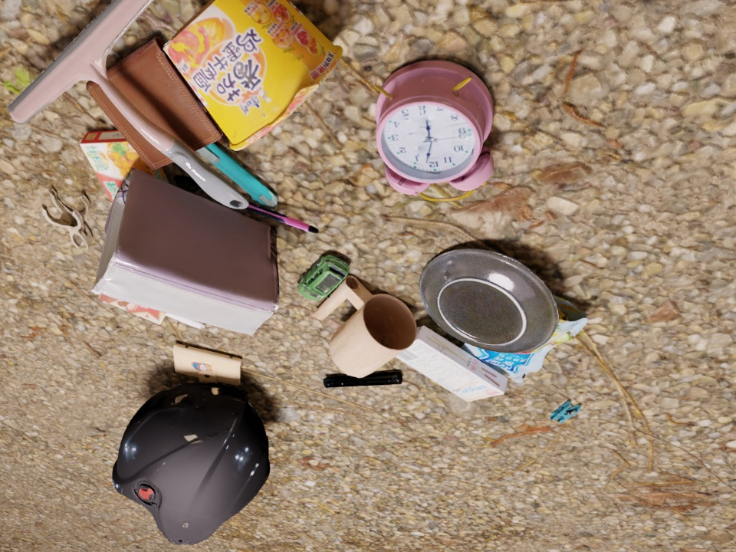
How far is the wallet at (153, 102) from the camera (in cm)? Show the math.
Endpoints: (130, 53), (194, 150)
Actual span ≈ 12.5 cm
Span in pixels = √((194 - 130)² + (150 - 53)²) = 116 px
Focal length ≈ 700 px
Depth = focal length × actual span / span in pixels = 700 × 12.5 / 116 = 75.4 cm
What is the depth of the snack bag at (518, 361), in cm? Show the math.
Endpoints: (485, 364), (583, 312)
Actual span ≈ 14.8 cm
Span in pixels = √((583 - 485)² + (364 - 312)²) = 111 px
Depth = focal length × actual span / span in pixels = 700 × 14.8 / 111 = 93.3 cm
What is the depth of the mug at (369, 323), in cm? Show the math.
Endpoints: (341, 284), (394, 357)
Actual span ≈ 12.5 cm
Span in pixels = √((394 - 341)² + (357 - 284)²) = 90 px
Depth = focal length × actual span / span in pixels = 700 × 12.5 / 90 = 97.2 cm
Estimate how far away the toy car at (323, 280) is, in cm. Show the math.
Endpoints: (303, 297), (341, 258)
Actual span ≈ 7.2 cm
Span in pixels = √((341 - 303)² + (297 - 258)²) = 54 px
Depth = focal length × actual span / span in pixels = 700 × 7.2 / 54 = 93.3 cm
